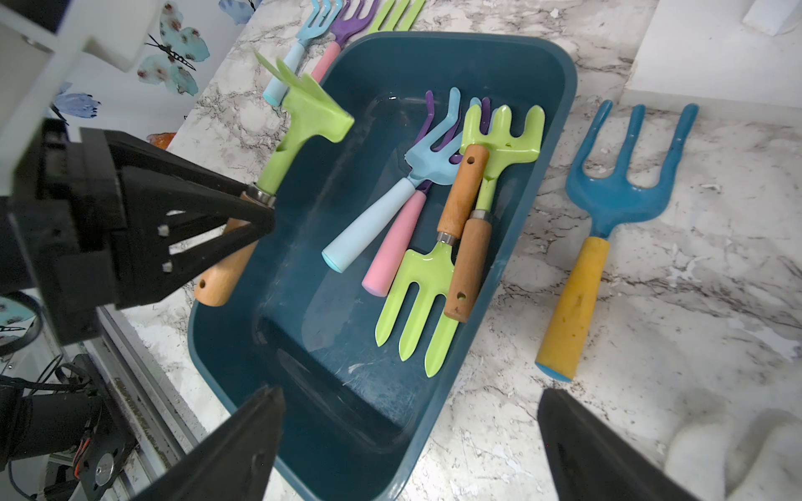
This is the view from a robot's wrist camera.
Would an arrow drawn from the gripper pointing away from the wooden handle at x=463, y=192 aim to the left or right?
Left
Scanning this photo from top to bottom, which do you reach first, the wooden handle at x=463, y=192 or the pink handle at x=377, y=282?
The wooden handle
